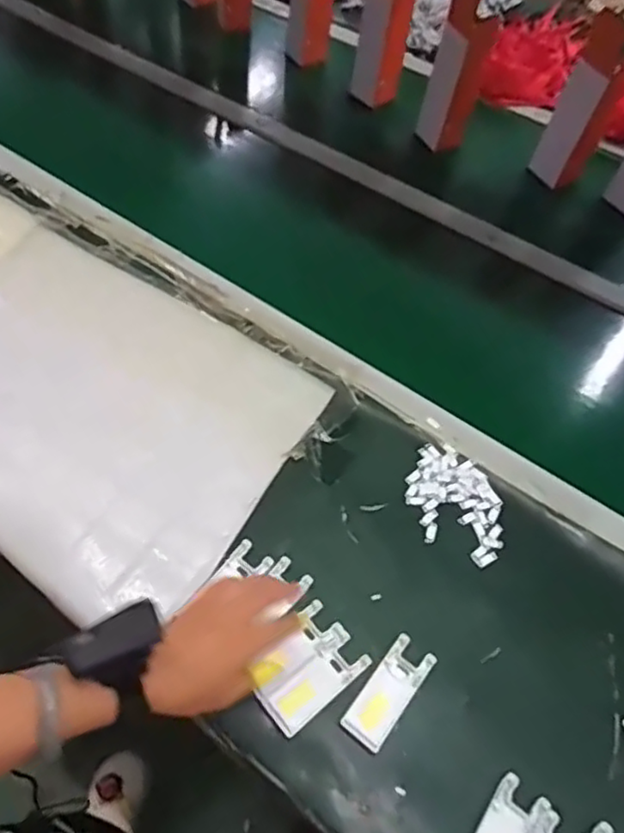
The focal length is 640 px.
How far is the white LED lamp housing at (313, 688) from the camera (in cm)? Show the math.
Opposite edges: (282, 732), (367, 655)
Physical span ~ 10.8 cm
Span in pixels = sqrt((367 - 282)**2 + (732 - 655)**2) = 115 px
Distance = focal length * physical span / span in pixels = 640 * 10.8 / 115 = 60.1 cm
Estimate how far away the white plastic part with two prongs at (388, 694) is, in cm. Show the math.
Opposite edges: (431, 653), (366, 748)
Physical span ~ 10.8 cm
Span in pixels = sqrt((431 - 366)**2 + (748 - 653)**2) = 115 px
Distance = focal length * physical span / span in pixels = 640 * 10.8 / 115 = 60.1 cm
